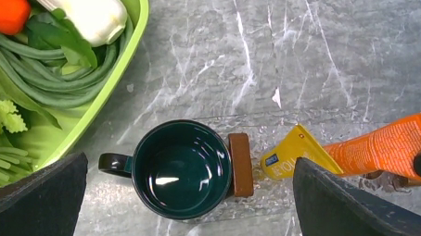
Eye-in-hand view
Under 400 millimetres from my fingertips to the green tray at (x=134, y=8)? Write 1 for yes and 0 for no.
1
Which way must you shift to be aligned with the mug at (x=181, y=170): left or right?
To line up with the mug at (x=181, y=170), the gripper must shift left.
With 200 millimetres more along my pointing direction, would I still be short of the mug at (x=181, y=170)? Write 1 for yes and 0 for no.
0
